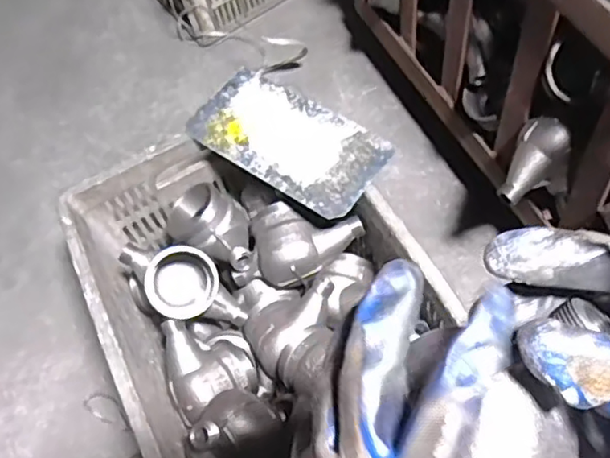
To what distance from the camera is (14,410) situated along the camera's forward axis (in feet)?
2.839

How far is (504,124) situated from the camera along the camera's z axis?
764mm

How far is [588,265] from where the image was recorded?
0.220m

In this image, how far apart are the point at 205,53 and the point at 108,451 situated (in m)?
0.732

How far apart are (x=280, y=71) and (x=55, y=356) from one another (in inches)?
24.59

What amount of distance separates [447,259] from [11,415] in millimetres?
659

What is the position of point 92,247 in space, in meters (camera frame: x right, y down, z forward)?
(-0.240, 0.021, 0.702)

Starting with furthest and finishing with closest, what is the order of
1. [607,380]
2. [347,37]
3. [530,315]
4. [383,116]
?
[347,37]
[383,116]
[530,315]
[607,380]

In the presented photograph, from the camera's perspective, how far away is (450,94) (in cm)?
87.5

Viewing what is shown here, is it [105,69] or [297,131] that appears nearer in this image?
[297,131]

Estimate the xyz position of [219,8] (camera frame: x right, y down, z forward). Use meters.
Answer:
(-0.159, -0.411, 1.165)

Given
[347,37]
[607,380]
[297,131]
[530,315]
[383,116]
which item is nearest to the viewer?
[607,380]

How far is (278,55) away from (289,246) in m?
0.565

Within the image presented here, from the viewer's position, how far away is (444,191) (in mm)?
974

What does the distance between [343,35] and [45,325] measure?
736 millimetres

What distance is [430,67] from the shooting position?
940 millimetres

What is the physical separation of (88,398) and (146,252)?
0.290m

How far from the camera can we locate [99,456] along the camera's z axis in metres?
0.823

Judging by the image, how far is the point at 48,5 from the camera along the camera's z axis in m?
1.319

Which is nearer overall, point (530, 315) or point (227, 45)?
point (530, 315)

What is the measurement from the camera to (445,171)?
99.0cm

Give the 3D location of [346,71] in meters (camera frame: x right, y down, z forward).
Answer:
(0.077, -0.289, 1.138)

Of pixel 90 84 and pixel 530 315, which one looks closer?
pixel 530 315
